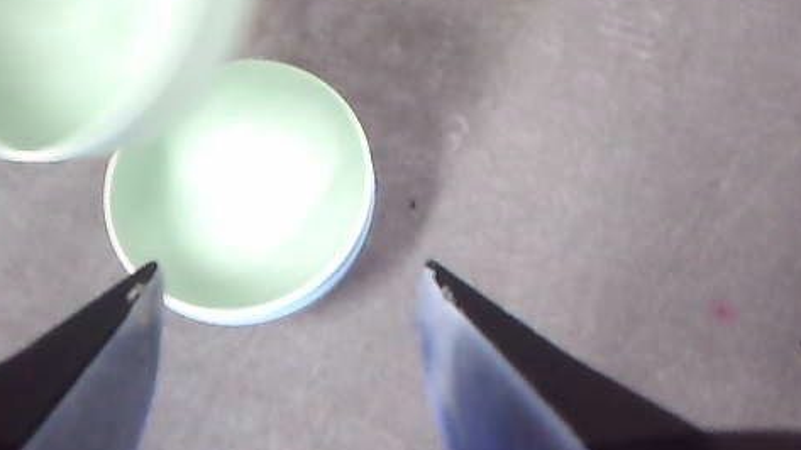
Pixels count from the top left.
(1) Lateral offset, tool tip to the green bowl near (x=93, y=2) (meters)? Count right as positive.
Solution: -0.088
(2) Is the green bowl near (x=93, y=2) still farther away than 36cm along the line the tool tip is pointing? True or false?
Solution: false
